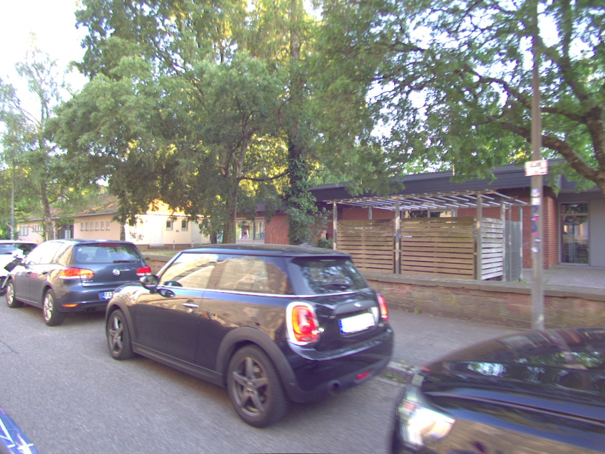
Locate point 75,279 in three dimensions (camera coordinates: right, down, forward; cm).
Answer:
(-375, 84, 614)

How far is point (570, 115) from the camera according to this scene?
7.01 m

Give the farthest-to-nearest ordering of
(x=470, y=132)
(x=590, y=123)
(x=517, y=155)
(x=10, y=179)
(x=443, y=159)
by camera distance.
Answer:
1. (x=10, y=179)
2. (x=443, y=159)
3. (x=517, y=155)
4. (x=590, y=123)
5. (x=470, y=132)

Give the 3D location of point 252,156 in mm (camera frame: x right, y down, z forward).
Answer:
(-3117, -4204, 23138)

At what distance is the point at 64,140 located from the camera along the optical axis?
40.9 feet

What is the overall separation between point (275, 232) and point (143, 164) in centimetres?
1581

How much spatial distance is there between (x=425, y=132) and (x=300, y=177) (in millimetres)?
7422

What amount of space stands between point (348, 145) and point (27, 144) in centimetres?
2428

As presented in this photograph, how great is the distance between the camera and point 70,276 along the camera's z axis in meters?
6.22

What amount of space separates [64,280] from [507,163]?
9847 mm

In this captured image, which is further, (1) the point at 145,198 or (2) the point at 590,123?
(1) the point at 145,198

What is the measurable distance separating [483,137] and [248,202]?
15.8 metres

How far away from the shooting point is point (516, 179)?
47.9ft

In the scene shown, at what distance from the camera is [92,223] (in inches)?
1402

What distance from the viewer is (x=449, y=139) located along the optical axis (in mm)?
6147

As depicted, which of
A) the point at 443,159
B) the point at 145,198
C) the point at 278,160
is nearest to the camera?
the point at 443,159

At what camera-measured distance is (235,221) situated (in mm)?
17981

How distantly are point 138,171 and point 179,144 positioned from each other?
2.84m

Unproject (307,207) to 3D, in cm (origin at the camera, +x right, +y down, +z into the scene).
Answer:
(18, -73, 1412)

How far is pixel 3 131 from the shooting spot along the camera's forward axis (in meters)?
25.8

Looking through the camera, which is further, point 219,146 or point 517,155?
point 219,146

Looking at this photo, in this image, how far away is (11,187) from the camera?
25.6m
